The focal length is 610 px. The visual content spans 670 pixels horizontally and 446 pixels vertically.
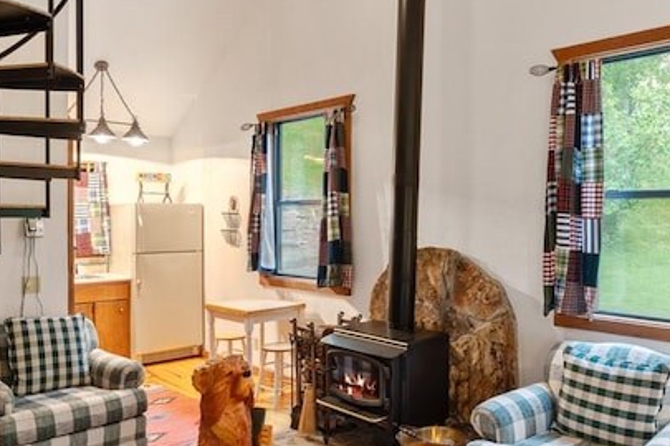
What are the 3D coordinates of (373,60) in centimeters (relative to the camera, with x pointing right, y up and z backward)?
(27, 115, -433)

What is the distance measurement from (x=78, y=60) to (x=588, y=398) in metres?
2.81

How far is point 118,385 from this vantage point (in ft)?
11.0

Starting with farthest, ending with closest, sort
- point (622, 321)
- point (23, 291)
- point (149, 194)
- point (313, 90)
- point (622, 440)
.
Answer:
point (149, 194)
point (313, 90)
point (23, 291)
point (622, 321)
point (622, 440)

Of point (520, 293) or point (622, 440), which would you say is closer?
point (622, 440)

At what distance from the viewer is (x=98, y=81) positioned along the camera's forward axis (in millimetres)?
5611

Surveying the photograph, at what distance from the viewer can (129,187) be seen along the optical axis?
20.8ft

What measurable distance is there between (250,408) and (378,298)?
2627 mm

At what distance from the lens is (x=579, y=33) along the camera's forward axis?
10.7 feet

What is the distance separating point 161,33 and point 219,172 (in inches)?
53.4

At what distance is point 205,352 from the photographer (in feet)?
19.5

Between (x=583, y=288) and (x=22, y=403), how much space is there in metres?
2.91

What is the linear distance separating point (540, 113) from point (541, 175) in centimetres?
35

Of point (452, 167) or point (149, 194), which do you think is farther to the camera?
point (149, 194)

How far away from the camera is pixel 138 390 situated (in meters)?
3.31

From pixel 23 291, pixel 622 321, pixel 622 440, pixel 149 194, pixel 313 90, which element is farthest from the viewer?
pixel 149 194

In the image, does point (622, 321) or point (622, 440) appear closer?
point (622, 440)

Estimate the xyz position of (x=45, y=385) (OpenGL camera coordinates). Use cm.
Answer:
(-158, -89, -334)

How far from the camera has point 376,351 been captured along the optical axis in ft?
10.9

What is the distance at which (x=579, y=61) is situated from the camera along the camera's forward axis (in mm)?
3173

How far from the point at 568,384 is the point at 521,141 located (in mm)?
1383

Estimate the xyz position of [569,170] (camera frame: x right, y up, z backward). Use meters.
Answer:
(1.21, 0.27, -3.16)

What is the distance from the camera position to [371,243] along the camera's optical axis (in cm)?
444
